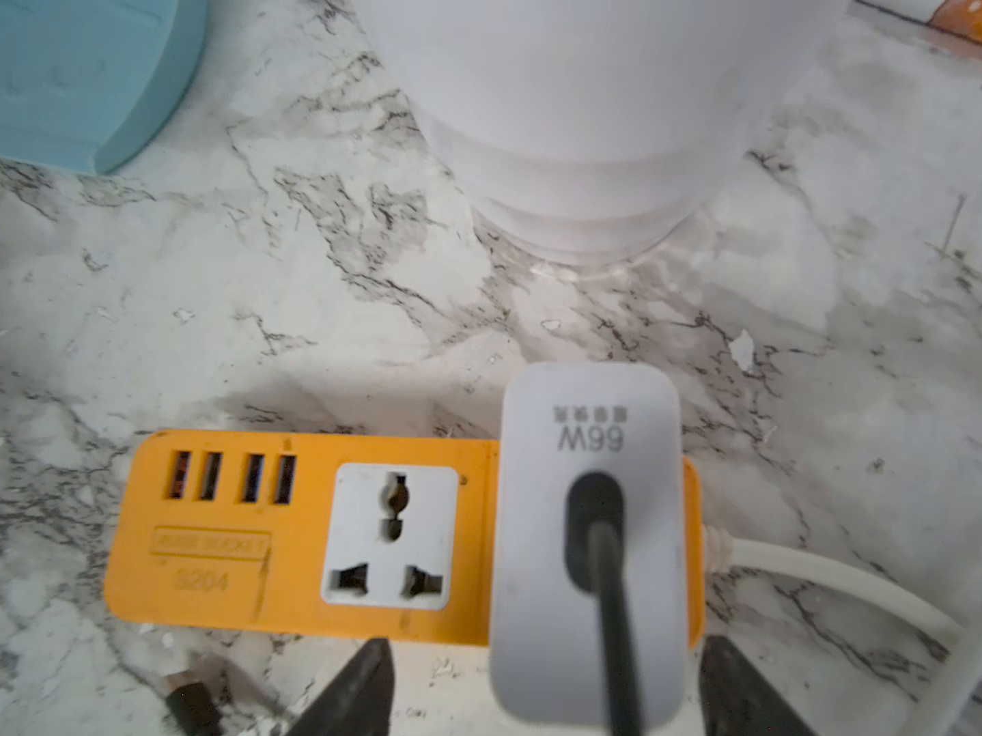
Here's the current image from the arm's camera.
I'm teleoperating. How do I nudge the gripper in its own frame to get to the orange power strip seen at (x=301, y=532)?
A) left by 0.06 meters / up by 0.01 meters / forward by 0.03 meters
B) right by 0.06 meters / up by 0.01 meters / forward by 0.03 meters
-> A
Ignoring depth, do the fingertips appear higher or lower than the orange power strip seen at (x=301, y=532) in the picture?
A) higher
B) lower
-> B
